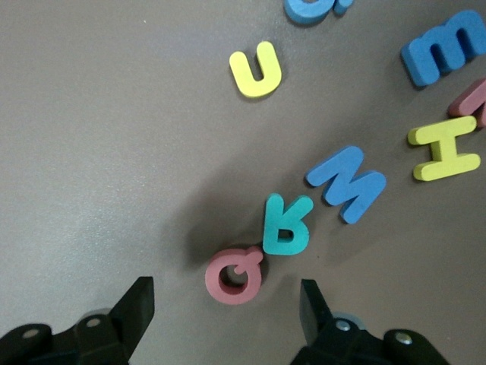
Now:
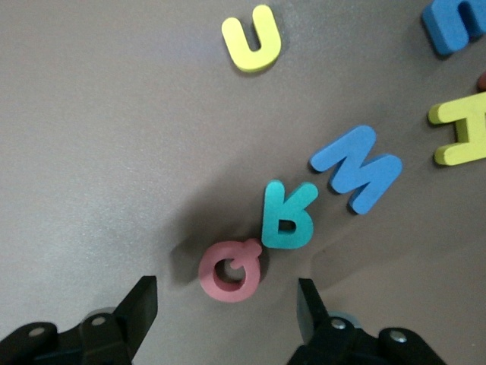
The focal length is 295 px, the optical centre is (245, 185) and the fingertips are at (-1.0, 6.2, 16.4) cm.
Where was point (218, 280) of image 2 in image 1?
[222, 284]
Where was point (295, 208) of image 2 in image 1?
[292, 219]
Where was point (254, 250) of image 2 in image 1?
[256, 257]
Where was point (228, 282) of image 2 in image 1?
[231, 286]
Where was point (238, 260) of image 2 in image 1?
[241, 266]
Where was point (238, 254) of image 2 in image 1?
[241, 260]
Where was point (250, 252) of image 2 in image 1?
[252, 259]
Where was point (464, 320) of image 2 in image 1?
[442, 316]
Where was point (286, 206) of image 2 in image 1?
[285, 217]
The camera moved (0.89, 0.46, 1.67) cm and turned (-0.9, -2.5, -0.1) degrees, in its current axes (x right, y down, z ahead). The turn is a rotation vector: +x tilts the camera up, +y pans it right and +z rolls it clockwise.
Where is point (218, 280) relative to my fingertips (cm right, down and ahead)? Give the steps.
Match in image 1: (222, 284)
Lens distortion: small
With the camera's turn undone = (222, 284) rotated by (0.9, 2.5, 0.1) degrees = (235, 279)
Parallax in x = 235 - 218 = 17 px
Pixels from centre = 235 - 245 = -10 px
Depth = (focal length × move right - pixels from centre × move ahead) / parallax = (295 × 0.89 - (-10) × 1.67) / 17 = (262.55 - (-16.7)) / 17 = 279.25 / 17 = 16.4 cm
Right of the camera = (x - centre x) × depth / focal length = (218 - 245) × 16.4 / 295 = -1.5 cm
Down from the camera = (y - centre y) × depth / focal length = (280 - 185) × 16.4 / 295 = 5.3 cm
Offset = (right, down, depth) - fingertips = (-1.5, 5.3, 16.4) - (-1.0, 6.2, 16.4) = (-0.5, -0.9, 0.0) cm
Would closing now pinch that exact spot? yes
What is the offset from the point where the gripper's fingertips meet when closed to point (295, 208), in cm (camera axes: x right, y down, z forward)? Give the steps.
Match in image 1: (292, 219)
Lens distortion: small, but the point shifts too little to triangulate reliably
Depth by eye ≈ 14.5 cm
Right of the camera = (x - centre x) × depth / focal length = (295 - 245) × 14.5 / 295 = 2.5 cm
Down from the camera = (y - centre y) × depth / focal length = (208 - 185) × 14.5 / 295 = 1.1 cm
Offset = (right, down, depth) - fingertips = (2.5, 1.1, 14.5) - (-1.0, 6.2, 16.4) = (3.5, -5.1, -1.9) cm
Would closing now pinch that exact spot? no
